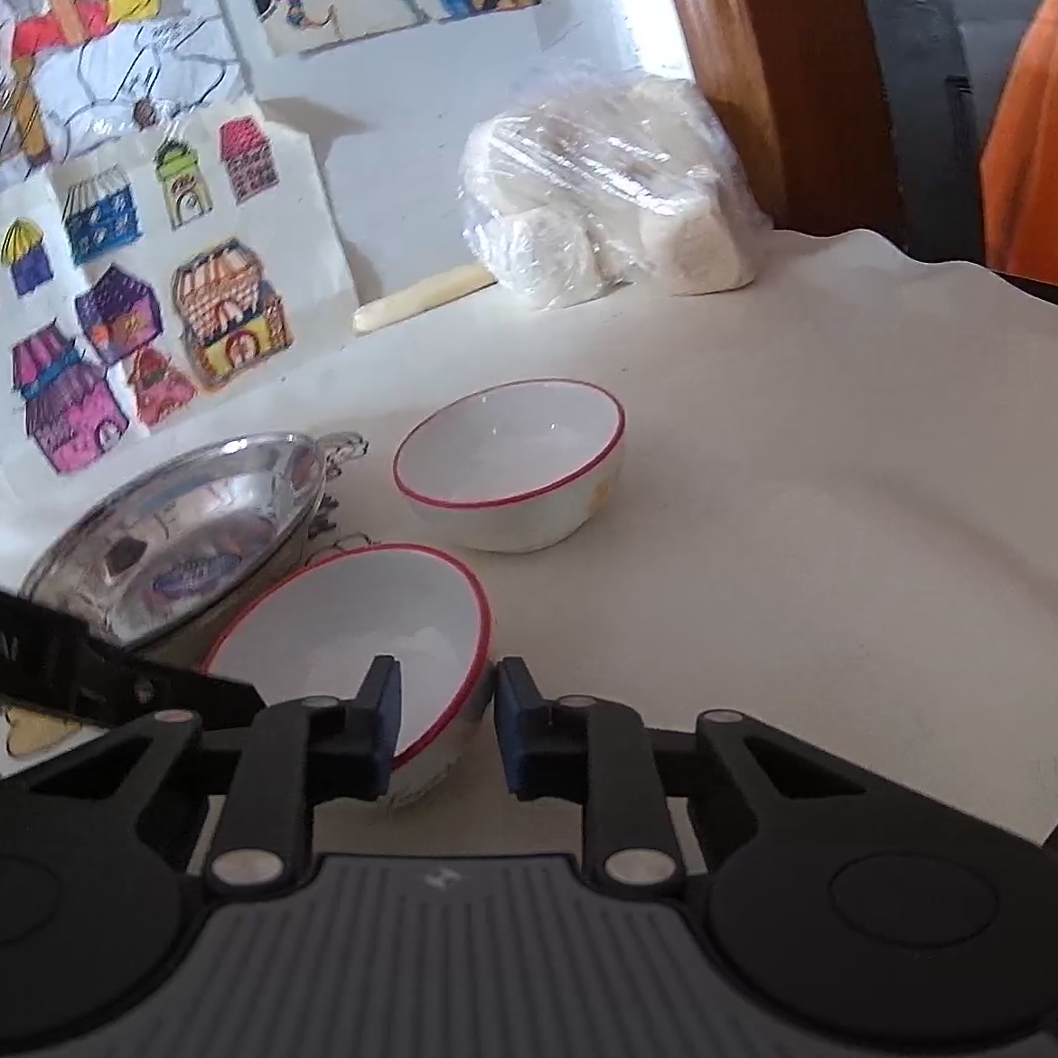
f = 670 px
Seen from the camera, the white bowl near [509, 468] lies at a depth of 10.7 inches.
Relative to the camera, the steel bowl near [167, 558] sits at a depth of 12.0 inches.
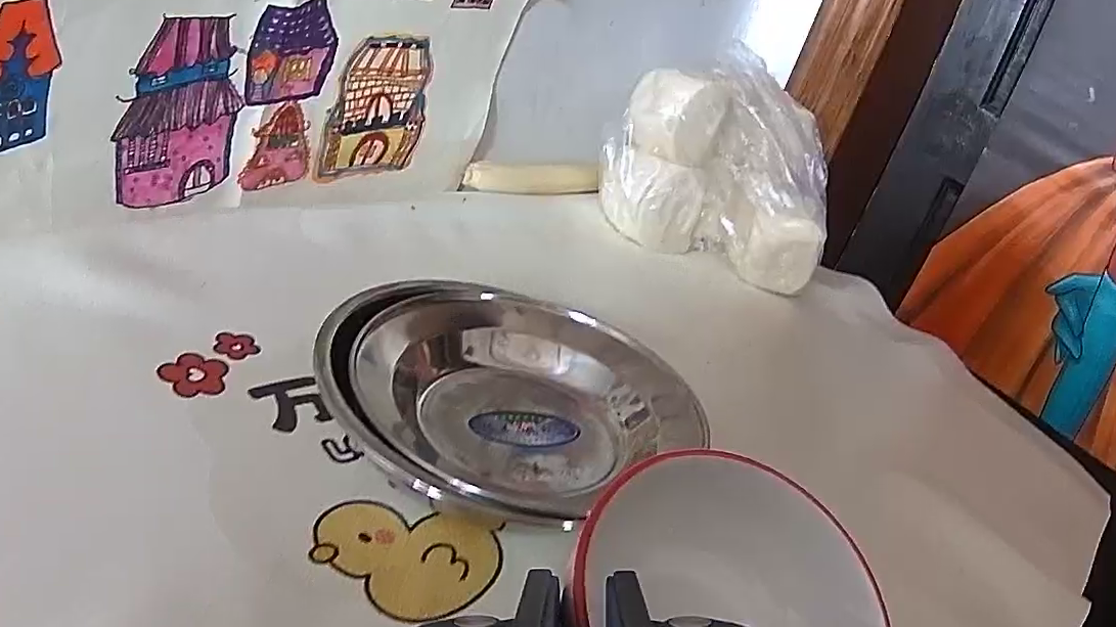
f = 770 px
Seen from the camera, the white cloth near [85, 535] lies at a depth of 8.5 inches.
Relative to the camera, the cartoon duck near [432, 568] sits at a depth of 10.6 inches.
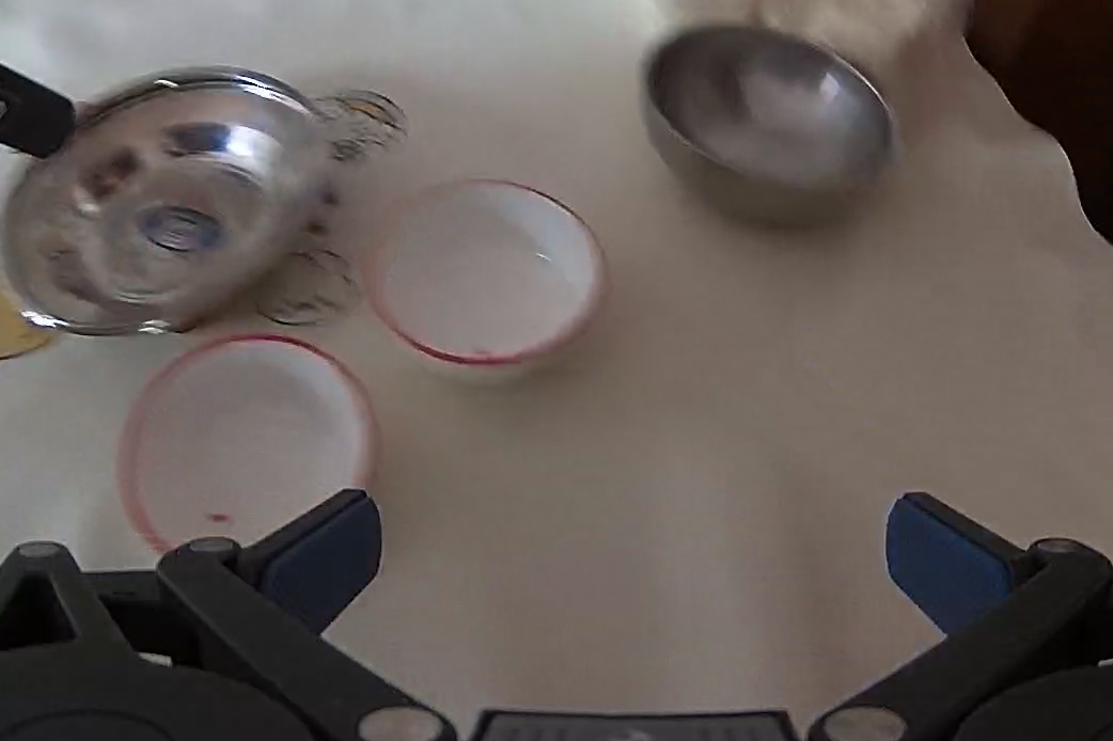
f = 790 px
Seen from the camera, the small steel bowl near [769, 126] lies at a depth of 15.1 inches.
